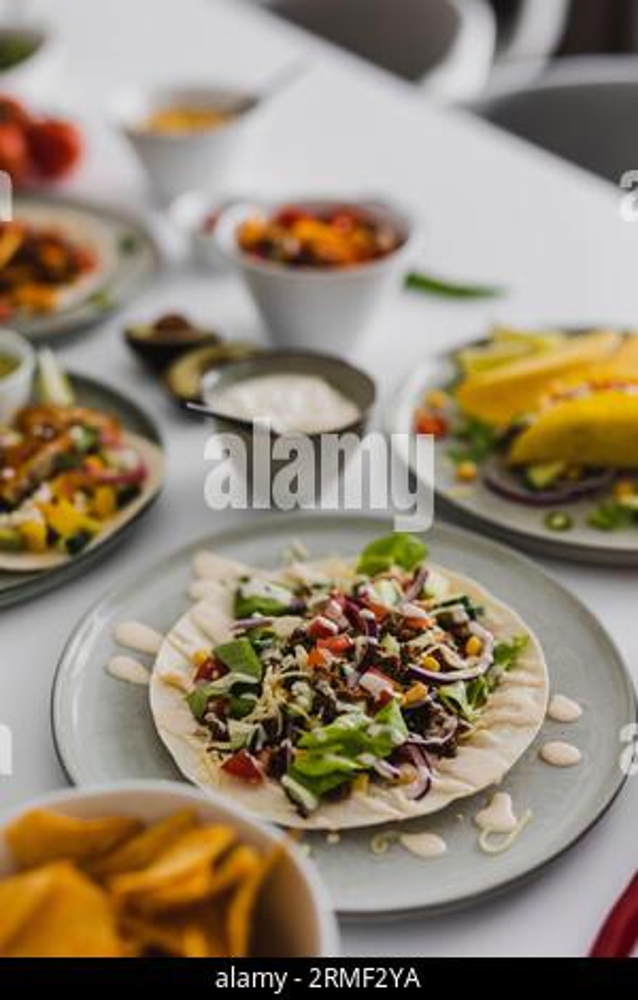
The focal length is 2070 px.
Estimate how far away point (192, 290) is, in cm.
148.0
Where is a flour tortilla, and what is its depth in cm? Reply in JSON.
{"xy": [373, 805], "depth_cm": 100.9}
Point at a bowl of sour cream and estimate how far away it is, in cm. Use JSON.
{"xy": [290, 418], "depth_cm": 124.2}
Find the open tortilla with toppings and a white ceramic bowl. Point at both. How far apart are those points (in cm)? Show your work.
Open tortilla with toppings: pixel (347, 688), depth ≈ 104.6 cm
White ceramic bowl: pixel (313, 288), depth ≈ 133.8 cm
Difference in the image plane ≈ 23.3 cm
Depth difference = 133.8 - 104.6 = 29.2 cm
Straight-line distance = √(difference in the image plane² + depth difference²) = √(23.3² + 29.2²) = 37.4 cm
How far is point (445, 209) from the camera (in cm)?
157.9
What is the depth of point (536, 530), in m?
1.19
